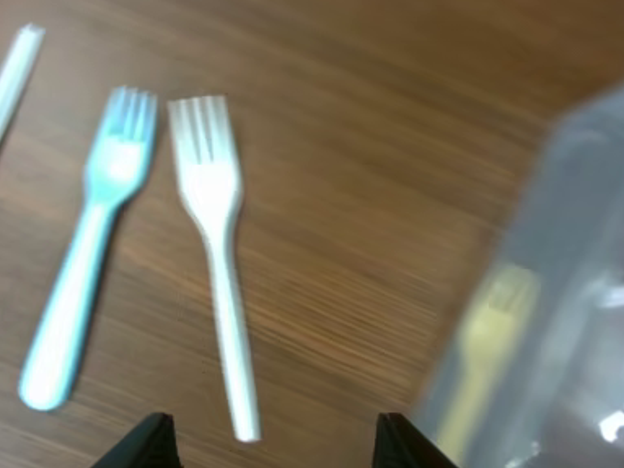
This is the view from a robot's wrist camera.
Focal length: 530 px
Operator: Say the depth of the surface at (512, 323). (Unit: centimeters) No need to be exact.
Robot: 28 centimeters.
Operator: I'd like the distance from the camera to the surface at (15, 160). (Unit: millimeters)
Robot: I'd say 251 millimeters.
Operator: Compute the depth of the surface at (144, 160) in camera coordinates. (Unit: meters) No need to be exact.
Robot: Its depth is about 0.26 meters.
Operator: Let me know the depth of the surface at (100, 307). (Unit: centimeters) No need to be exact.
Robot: The surface at (100, 307) sits about 25 centimeters away.
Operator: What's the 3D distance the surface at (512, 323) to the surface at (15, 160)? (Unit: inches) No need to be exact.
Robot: ~10 inches
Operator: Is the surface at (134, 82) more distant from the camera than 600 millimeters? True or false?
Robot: False.
